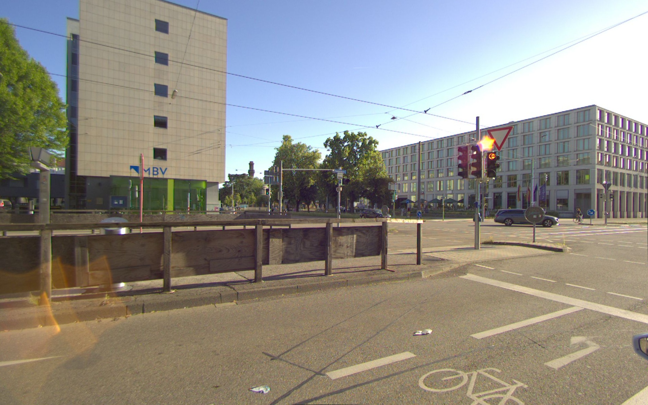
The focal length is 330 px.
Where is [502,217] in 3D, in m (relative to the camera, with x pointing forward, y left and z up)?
(29.91, -15.85, -1.04)

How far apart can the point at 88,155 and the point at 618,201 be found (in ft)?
335

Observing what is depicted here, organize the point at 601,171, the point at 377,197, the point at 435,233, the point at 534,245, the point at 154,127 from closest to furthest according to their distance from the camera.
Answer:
the point at 534,245, the point at 435,233, the point at 154,127, the point at 377,197, the point at 601,171

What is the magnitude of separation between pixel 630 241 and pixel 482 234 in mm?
5885

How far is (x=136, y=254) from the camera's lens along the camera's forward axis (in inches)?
193

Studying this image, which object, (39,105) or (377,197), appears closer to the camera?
(39,105)

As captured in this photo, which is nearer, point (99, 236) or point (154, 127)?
point (99, 236)

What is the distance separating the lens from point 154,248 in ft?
16.4

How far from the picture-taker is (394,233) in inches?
679

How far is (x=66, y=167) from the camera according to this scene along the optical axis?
4273 centimetres

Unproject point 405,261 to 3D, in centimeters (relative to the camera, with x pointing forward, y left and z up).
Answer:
(808, -193, -131)

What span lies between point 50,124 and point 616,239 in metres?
38.4

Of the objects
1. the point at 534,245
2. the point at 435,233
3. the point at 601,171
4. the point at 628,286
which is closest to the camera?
the point at 628,286

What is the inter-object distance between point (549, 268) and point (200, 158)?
36286 millimetres

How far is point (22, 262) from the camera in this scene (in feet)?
13.9

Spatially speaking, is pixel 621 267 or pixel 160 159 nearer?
pixel 621 267

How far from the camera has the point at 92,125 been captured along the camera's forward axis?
32.7m

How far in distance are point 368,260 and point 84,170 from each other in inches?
1373

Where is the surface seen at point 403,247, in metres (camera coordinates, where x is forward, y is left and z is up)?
(11.34, -2.64, -1.39)

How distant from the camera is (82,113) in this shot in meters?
32.3

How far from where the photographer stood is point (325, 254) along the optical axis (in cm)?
646

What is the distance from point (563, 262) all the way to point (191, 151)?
119 ft

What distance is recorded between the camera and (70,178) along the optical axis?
42.9 metres
